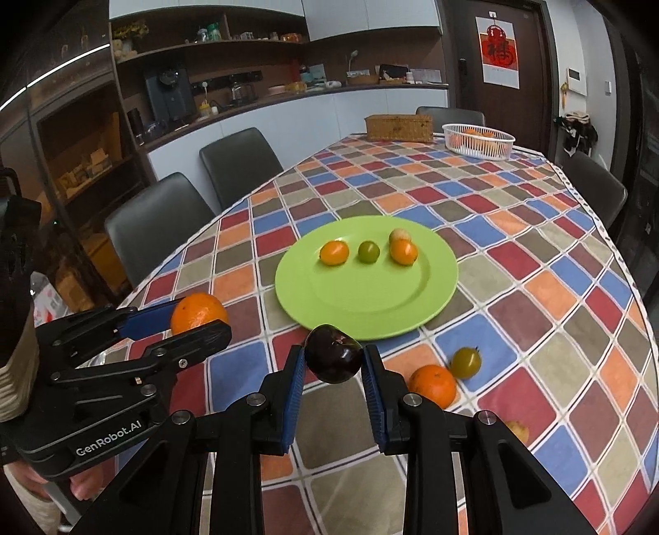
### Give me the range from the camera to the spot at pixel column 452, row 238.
Looks like 343 millimeters.

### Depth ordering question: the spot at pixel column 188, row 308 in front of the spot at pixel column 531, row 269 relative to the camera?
Yes

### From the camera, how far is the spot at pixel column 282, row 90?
Close to 1426 millimeters.

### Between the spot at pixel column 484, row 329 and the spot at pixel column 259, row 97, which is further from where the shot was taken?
It's the spot at pixel column 259, row 97.

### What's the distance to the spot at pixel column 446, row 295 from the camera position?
I'd estimate 243 millimeters.

